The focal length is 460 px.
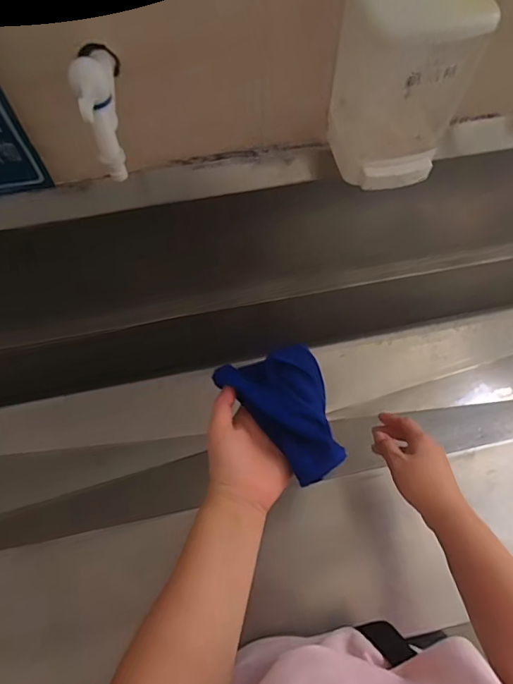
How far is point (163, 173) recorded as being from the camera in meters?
0.569

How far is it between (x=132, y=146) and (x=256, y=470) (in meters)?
0.395

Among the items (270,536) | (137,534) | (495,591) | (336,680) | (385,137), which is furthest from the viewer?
(137,534)

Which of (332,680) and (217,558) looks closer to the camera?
(332,680)

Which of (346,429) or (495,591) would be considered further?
(346,429)

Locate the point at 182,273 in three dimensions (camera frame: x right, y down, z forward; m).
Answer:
(-0.130, -0.120, 0.802)

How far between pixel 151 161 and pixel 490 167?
66.0 centimetres

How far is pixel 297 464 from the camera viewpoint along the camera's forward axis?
450mm

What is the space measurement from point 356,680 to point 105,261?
63.6cm

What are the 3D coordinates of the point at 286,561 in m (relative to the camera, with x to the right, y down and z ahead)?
(0.047, 0.345, 0.717)

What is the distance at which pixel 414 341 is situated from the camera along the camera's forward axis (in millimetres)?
949

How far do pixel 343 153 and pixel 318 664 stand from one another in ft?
1.600

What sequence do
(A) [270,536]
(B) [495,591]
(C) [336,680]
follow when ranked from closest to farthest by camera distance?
(C) [336,680], (B) [495,591], (A) [270,536]

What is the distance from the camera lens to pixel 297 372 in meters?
0.482

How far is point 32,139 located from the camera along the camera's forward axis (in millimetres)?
476

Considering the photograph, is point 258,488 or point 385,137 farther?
point 385,137

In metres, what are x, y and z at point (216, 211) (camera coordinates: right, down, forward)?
(-0.067, -0.217, 0.763)

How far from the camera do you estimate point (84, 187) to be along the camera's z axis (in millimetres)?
561

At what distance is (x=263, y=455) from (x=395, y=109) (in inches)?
16.39

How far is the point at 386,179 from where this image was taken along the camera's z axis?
0.503 m

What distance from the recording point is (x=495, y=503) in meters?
0.624

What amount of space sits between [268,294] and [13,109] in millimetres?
497

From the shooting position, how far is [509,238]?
0.923m
